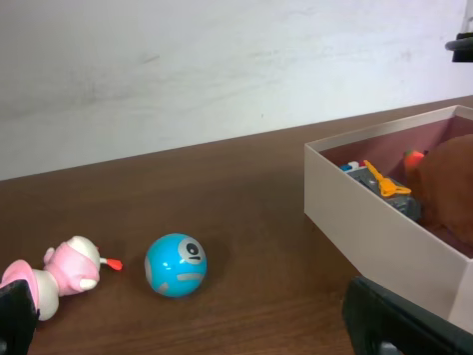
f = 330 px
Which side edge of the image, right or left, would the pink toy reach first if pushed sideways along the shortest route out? left
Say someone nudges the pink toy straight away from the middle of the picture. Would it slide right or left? left
